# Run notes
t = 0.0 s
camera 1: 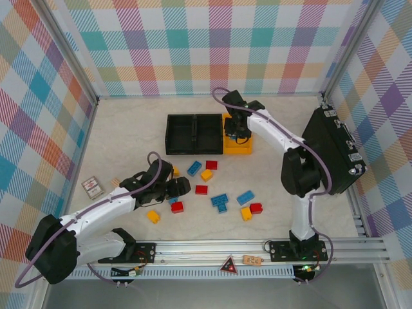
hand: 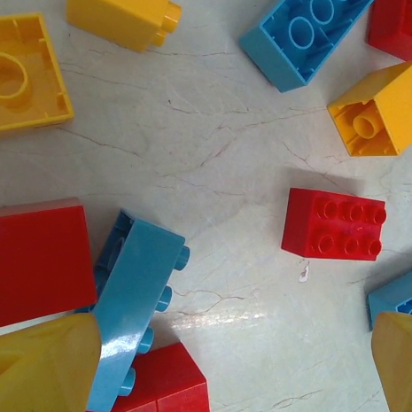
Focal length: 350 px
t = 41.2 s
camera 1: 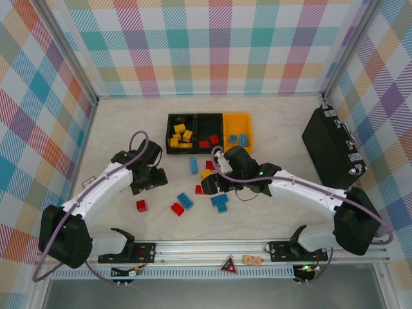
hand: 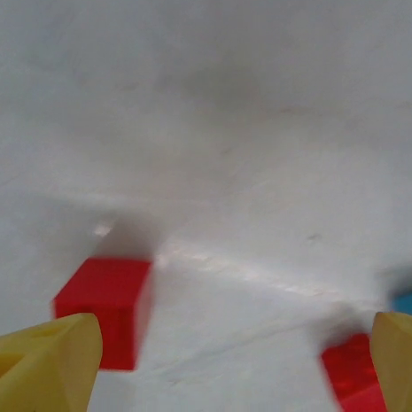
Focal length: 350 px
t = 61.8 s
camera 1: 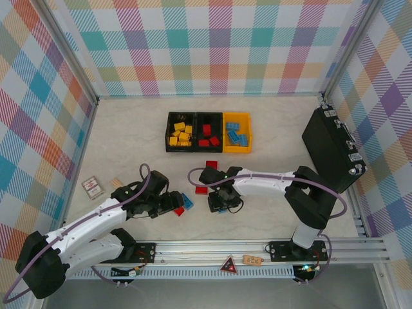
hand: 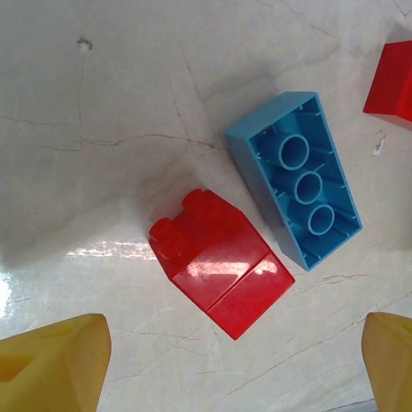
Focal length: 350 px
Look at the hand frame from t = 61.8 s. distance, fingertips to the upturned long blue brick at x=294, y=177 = 0.06 m
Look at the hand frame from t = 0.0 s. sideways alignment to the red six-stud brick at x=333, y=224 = 0.05 m right
